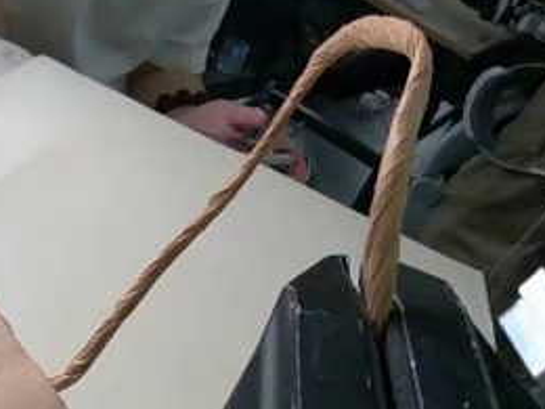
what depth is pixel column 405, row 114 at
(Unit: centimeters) 8.6 centimeters.
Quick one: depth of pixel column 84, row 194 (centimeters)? 48.0 centimeters.
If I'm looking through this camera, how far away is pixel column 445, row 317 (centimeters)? 7.7 centimeters.
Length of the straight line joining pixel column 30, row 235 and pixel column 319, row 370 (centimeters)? 37.5 centimeters.
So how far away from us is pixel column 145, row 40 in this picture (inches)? 34.3 inches.
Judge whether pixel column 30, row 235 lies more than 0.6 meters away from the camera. No.
